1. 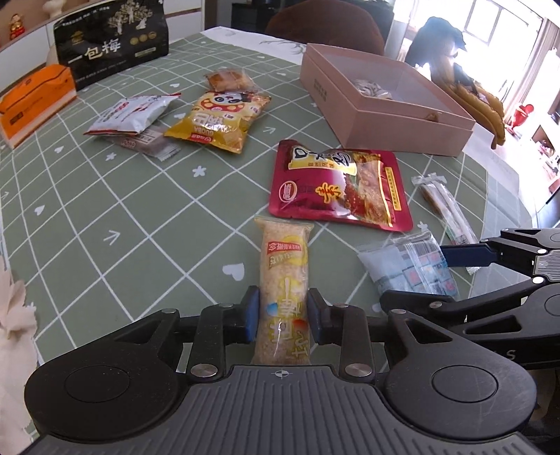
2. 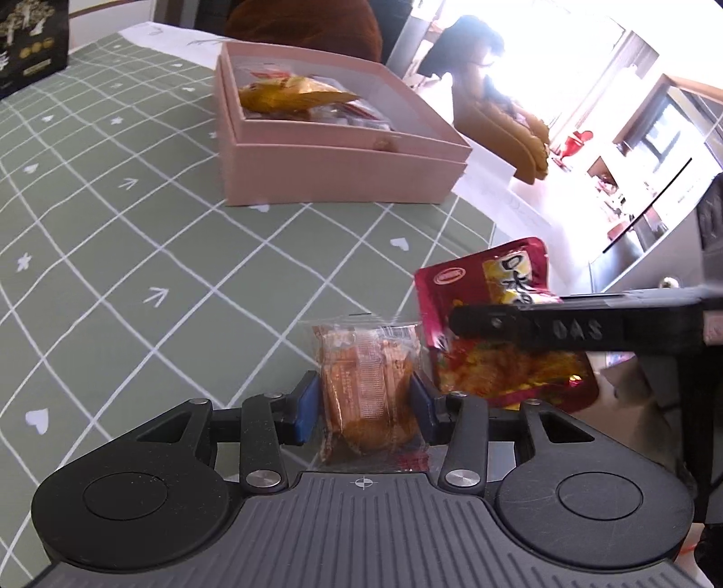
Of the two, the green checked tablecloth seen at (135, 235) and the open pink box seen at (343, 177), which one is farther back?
open pink box
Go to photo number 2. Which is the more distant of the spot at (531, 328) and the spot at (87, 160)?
spot at (87, 160)
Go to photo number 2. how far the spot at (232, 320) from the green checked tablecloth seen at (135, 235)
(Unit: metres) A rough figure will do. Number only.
0.09
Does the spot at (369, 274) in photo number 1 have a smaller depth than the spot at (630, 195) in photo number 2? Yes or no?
yes
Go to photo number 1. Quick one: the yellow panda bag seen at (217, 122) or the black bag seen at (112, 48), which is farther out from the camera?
black bag
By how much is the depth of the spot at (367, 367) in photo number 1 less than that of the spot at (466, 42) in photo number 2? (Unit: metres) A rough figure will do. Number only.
1.34
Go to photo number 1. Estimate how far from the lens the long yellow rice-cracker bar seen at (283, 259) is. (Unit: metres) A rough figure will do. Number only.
0.14
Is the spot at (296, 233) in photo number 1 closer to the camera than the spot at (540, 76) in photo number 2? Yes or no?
yes
